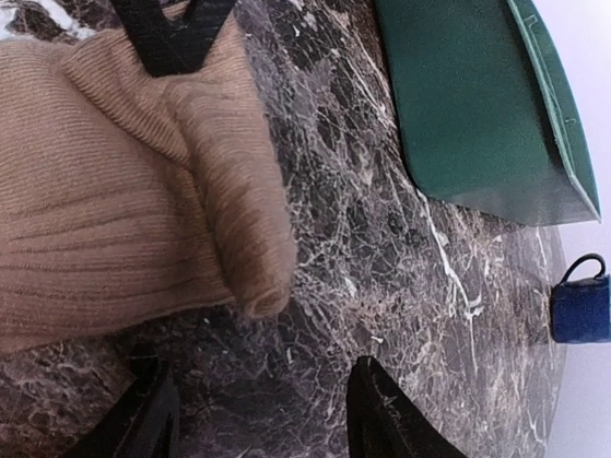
Input: left or right for the green plastic tray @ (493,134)
Output: right
Input: Determine the lateral and vertical displacement of the end effector required to align it with the tan-brown fabric sock @ (102,196) in the end effector's frame.
Output: 3.8 cm to the left, 5.3 cm up
Input: How deep is the green plastic tray relative to the fingertips, in the gripper's pointing direction?
Output: 7.9 cm
